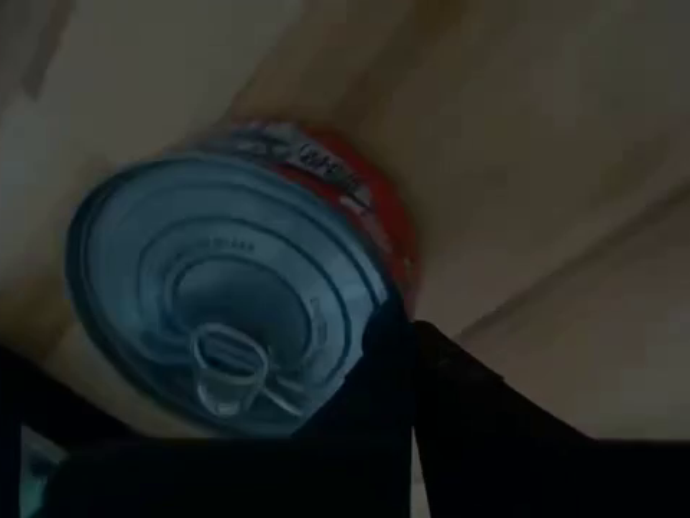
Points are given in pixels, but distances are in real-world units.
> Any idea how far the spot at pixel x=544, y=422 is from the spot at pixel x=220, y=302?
about 78 mm
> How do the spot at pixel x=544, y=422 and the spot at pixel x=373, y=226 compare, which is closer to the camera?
the spot at pixel x=544, y=422
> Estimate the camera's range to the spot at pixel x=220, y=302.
about 113 mm
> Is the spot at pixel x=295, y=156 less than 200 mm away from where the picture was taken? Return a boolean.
true
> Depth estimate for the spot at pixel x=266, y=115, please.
about 121 mm
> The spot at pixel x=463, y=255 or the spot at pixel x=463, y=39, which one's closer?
the spot at pixel x=463, y=39
